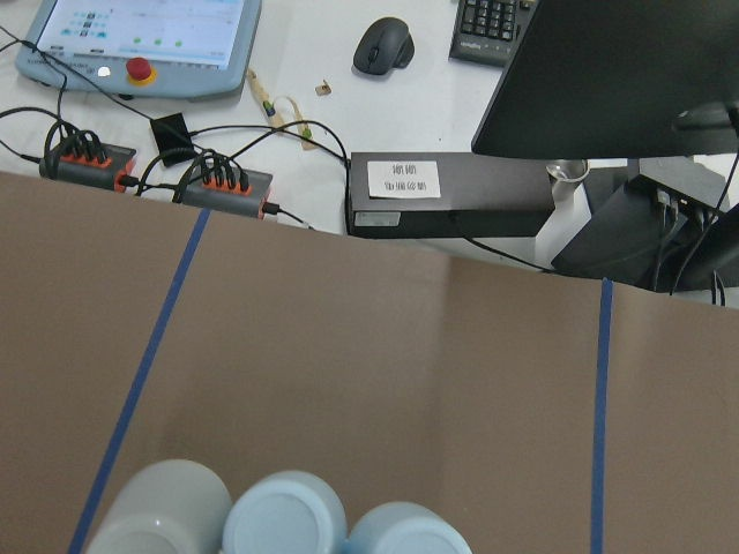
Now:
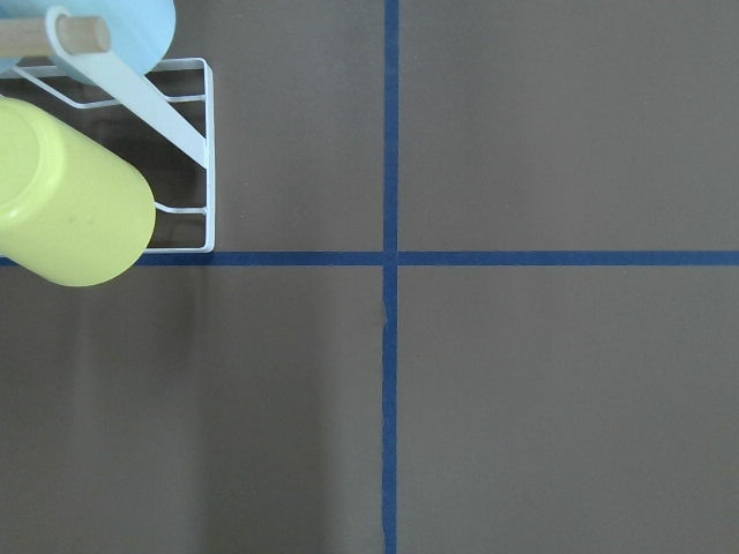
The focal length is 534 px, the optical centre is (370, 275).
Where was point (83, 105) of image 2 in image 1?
out of view
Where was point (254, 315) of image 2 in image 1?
out of view
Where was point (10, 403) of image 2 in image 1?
out of view
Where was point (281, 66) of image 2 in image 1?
out of view
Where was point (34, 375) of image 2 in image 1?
out of view
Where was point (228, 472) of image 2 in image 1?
out of view
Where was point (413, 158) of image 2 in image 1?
out of view
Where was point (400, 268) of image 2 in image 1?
out of view
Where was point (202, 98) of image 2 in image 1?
out of view
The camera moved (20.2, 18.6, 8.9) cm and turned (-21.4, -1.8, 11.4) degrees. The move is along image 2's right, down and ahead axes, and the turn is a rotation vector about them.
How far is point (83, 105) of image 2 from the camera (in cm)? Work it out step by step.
Same point in image 1: out of view, so can't triangulate
Depth by eye ≈ 36.9 cm
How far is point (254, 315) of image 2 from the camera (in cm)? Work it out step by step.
Same point in image 1: out of view, so can't triangulate
Depth by eye ≈ 36.3 cm
